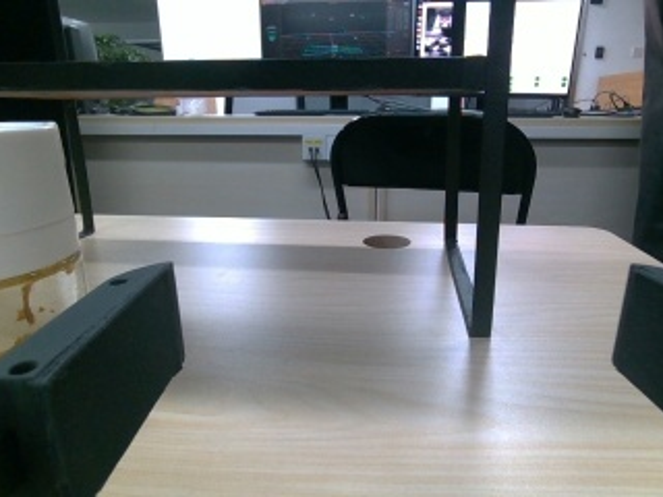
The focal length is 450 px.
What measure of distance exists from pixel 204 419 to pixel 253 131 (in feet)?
4.759

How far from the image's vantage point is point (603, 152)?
140.3 cm

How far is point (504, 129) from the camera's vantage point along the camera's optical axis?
8.07 inches

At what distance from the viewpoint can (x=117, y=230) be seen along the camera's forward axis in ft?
1.893

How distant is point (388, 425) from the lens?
222 mm

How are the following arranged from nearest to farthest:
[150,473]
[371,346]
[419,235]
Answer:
[150,473] → [371,346] → [419,235]

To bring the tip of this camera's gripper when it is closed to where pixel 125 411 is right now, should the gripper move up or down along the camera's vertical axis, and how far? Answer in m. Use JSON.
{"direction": "down", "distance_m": 0.020}

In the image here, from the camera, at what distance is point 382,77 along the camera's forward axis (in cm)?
25.7

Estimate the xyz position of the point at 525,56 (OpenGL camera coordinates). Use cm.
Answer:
(72.9, 72.1, -165.0)

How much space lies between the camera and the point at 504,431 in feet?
0.704

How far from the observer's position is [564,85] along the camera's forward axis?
5.365ft

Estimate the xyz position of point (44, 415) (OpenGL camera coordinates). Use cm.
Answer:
(-3.6, -2.1, -5.9)

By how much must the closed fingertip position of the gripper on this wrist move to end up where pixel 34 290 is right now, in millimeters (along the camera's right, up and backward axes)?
(-122, -9, -56)

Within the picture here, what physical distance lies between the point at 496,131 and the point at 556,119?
1442mm

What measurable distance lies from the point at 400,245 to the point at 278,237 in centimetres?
14.5

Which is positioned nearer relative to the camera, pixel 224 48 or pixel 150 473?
pixel 150 473

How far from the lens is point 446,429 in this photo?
0.217 m

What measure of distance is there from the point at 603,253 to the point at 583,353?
0.761ft

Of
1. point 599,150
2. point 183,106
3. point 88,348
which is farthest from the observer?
point 183,106

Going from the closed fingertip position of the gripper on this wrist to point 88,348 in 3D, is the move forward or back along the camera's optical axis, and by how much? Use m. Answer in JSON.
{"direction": "back", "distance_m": 0.045}

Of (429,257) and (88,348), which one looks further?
(429,257)

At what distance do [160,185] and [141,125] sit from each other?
219 millimetres

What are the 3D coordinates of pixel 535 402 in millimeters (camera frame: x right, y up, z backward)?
(109, -82, -234)

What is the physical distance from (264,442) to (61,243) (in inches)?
4.85

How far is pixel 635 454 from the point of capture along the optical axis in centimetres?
19.6

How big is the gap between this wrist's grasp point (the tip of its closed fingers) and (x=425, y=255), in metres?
0.366

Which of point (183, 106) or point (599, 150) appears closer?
point (599, 150)
